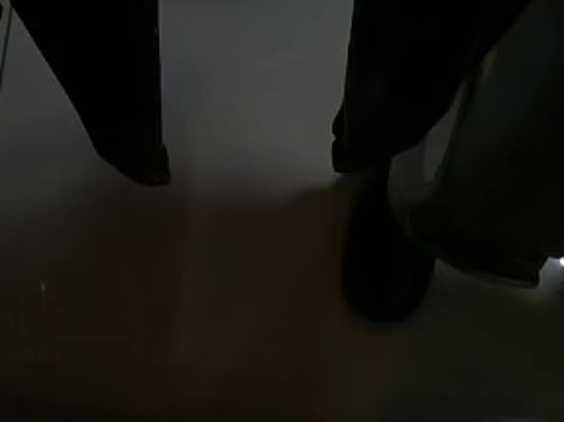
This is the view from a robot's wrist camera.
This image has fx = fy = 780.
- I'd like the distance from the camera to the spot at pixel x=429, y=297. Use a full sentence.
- The depth at the spot at pixel x=429, y=297 is 62.2 centimetres.
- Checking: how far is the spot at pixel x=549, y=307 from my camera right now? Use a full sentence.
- The spot at pixel x=549, y=307 lies at roughly 61.8 centimetres from the camera.
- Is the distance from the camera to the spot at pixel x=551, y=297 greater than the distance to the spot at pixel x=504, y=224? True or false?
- True.
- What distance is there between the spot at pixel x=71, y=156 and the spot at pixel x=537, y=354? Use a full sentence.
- The spot at pixel x=71, y=156 and the spot at pixel x=537, y=354 sit about 40.3 centimetres from each other.
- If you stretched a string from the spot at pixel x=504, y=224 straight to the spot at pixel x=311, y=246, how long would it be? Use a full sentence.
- Measured point to point, the spot at pixel x=504, y=224 and the spot at pixel x=311, y=246 are 36.6 centimetres apart.
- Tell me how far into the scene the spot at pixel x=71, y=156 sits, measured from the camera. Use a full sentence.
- Seen from the camera, the spot at pixel x=71, y=156 lies at a depth of 64.2 centimetres.
